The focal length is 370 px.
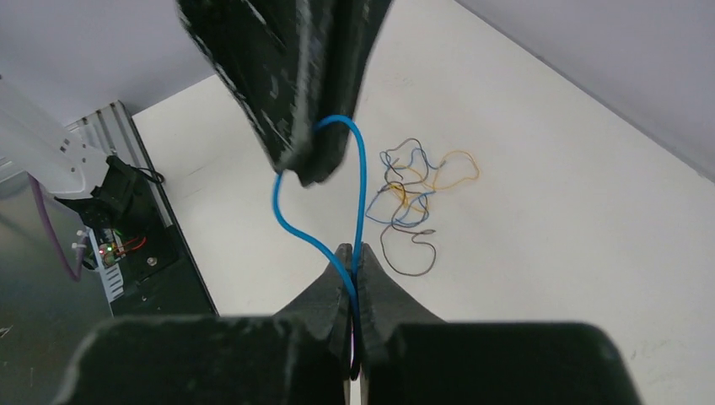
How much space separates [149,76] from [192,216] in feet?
1.161

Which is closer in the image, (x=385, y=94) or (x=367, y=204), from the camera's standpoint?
(x=367, y=204)

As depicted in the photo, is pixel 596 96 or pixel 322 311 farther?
pixel 596 96

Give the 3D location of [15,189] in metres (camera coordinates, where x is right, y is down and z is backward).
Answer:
(-0.631, -0.030, -0.665)

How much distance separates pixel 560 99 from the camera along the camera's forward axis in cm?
62.6

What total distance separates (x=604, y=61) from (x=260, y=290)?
0.663 m

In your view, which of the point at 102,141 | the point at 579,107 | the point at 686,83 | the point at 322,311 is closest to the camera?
the point at 322,311

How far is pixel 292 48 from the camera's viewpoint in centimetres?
10.7

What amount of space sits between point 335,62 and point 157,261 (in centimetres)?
54.4

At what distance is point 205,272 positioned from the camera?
1.790ft

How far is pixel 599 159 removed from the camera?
1.851 ft

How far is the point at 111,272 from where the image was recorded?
0.561 meters

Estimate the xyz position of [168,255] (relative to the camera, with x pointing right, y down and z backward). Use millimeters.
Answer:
(-294, 76, -560)

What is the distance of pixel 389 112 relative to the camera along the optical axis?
2.142 feet

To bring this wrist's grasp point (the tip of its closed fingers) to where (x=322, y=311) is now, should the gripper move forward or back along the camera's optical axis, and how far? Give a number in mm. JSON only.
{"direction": "back", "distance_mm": 71}

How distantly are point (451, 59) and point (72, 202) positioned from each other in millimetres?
663

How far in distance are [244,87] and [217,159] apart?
22.11 inches

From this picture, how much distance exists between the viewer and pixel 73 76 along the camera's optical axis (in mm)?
662

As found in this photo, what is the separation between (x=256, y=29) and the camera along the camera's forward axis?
11.7 centimetres

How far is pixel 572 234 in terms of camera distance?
513mm

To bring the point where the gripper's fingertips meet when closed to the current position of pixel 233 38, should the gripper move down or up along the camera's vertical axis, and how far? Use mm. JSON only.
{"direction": "up", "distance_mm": 75}

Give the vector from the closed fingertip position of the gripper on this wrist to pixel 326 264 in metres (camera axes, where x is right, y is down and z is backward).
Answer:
(-0.044, 0.067, -0.381)

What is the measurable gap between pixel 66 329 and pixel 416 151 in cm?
59.6

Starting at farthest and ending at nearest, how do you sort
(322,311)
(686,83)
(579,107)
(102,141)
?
(102,141) > (579,107) > (686,83) > (322,311)

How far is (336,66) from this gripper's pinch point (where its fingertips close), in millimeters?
70

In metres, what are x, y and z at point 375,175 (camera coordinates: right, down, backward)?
(0.028, -0.050, -0.593)

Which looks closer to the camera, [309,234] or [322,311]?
[322,311]
